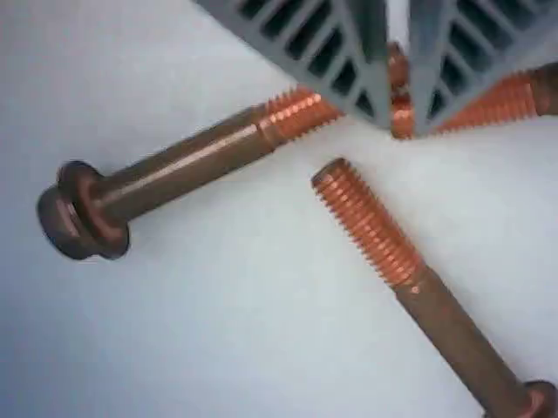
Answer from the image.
Prompt: Distance from camera to the spot at (52, 259): does it exceed 30 cm? Yes or no?
Response: No.

Prompt: Distance from camera to the spot at (135, 135): does it exceed 7 cm? Yes or no?
Response: Yes.

Prompt: Distance from camera to the spot at (20, 395): does it exceed 30 cm? Yes or no?
Response: No.

Prompt: Distance from camera to the spot at (105, 387): does it exceed 7 cm? Yes or no?
Response: Yes.

Prompt: Distance from camera to the spot at (33, 363): does it exceed 30 cm? Yes or no?
Response: No.

Prompt: Distance from camera to the spot at (209, 192): does it exceed 8 cm? Yes or no?
Response: Yes.

Prompt: how far away is the spot at (488, 259) from the camera in this shot
(Unit: centimetres) Number only.
Response: 13.4

Prompt: What is the true 3D distance from the spot at (488, 259) to the spot at (20, 395), in centimetres? Number only.
Response: 17.4

